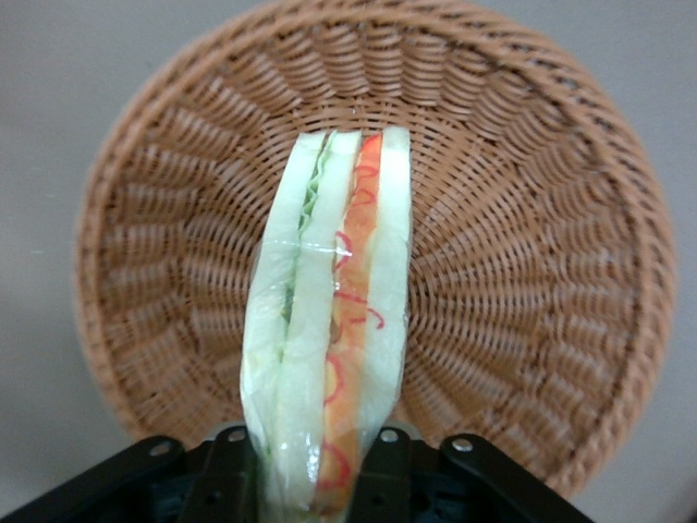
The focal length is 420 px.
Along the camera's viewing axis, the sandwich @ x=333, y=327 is 5.0 inches out.
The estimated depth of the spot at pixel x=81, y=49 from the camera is 9.5 inches.
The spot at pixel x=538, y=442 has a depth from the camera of 9.1 inches.
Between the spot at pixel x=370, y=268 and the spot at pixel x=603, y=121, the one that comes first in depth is the spot at pixel x=370, y=268.
